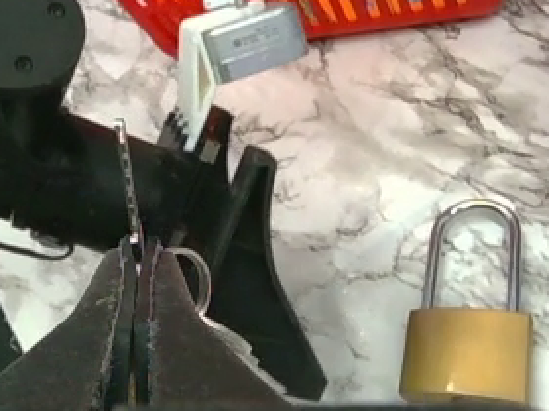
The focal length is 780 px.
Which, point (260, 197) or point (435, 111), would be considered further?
point (435, 111)

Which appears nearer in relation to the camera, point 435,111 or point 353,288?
point 353,288

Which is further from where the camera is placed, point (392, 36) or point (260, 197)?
point (392, 36)

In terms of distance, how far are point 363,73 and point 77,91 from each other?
0.839 feet

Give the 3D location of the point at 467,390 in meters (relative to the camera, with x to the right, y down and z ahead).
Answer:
(0.085, 0.082, 0.362)

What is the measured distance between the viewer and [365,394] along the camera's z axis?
398 millimetres

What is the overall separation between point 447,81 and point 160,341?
0.433 metres

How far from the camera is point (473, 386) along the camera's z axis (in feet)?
1.189

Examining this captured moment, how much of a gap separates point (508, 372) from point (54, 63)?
0.241 meters

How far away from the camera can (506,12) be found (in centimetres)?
51.9

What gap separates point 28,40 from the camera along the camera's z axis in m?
0.257

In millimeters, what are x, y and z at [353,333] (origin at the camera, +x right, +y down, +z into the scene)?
(40, 67, 420)

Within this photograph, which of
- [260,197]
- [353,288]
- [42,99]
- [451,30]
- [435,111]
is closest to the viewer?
[42,99]

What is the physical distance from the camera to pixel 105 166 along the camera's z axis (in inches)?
12.80

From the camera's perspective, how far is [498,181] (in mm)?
443

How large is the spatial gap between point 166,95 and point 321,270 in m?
0.222

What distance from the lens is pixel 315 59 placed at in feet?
1.837

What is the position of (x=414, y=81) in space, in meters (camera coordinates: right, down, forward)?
(0.089, -0.081, 0.512)

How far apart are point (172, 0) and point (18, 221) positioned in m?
0.271

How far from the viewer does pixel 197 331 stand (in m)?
0.101

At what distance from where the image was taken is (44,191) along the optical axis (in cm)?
31.9

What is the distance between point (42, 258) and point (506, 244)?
31.0cm

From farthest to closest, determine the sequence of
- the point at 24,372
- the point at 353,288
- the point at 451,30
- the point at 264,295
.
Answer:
the point at 451,30
the point at 353,288
the point at 264,295
the point at 24,372
